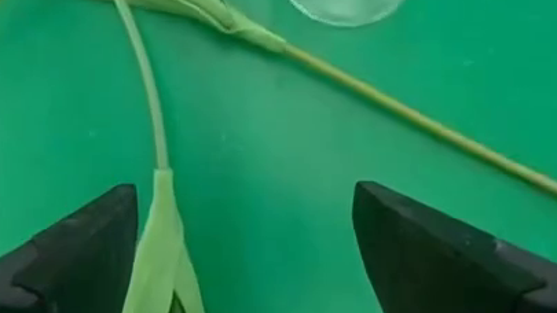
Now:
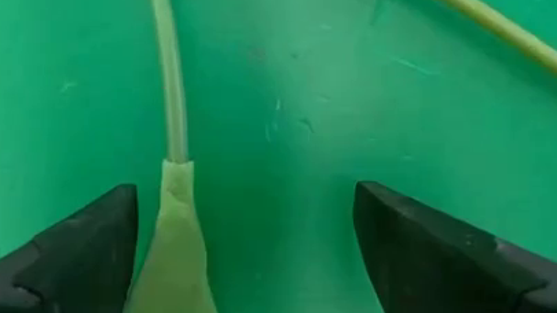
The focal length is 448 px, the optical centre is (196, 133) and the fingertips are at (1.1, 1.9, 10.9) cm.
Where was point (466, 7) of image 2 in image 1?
[329, 73]
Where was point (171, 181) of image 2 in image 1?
[159, 183]
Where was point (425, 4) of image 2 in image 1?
[305, 73]
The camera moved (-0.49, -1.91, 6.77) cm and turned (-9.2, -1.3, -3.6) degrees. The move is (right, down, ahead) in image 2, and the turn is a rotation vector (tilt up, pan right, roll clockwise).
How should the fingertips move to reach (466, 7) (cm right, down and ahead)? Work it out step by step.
Same point in image 1: (329, 73)
Lens distortion: small
Corrected for the turn = (329, 73) rotated by (9.2, 1.3, 3.6) degrees = (351, 6)
Parallax in x = 351 - 466 = -115 px
Pixels from centre = 351 - 196 = 155 px
Depth = (focal length × move right - pixels from centre × move ahead) / parallax = (448 × (-0.49) - 155 × 6.77) / (-115) = (-219.52 - 1049.35) / (-115) = -1268.87 / (-115) = 11.0 cm
Right of the camera = (x - centre x) × depth / focal length = (466 - 196) × 11.0 / 448 = 6.6 cm
Down from the camera = (y - centre y) × depth / focal length = (7 - 133) × 11.0 / 448 = -3.1 cm
From the fingertips = (right, down, depth) - fingertips = (6.6, -3.1, 11.0) - (1.1, 1.9, 10.9) = (5.5, -5.0, 0.1) cm
If I closed now, would that point be between the fingertips? no
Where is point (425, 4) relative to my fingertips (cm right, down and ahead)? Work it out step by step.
Same point in image 1: (305, 73)
Lens distortion: small
Corrected for the turn = (305, 73) rotated by (9.2, 1.3, 3.6) degrees = (326, 5)
Parallax in x = 326 - 425 = -99 px
Pixels from centre = 326 - 196 = 130 px
Depth = (focal length × move right - pixels from centre × move ahead) / parallax = (448 × (-0.49) - 130 × 6.77) / (-99) = (-219.52 - 880.1) / (-99) = -1099.62 / (-99) = 11.1 cm
Right of the camera = (x - centre x) × depth / focal length = (425 - 196) × 11.1 / 448 = 5.7 cm
Down from the camera = (y - centre y) × depth / focal length = (4 - 133) × 11.1 / 448 = -3.2 cm
From the fingertips = (right, down, depth) - fingertips = (5.7, -3.2, 11.1) - (1.1, 1.9, 10.9) = (4.6, -5.1, 0.2) cm
If I closed now, would that point be between the fingertips? no
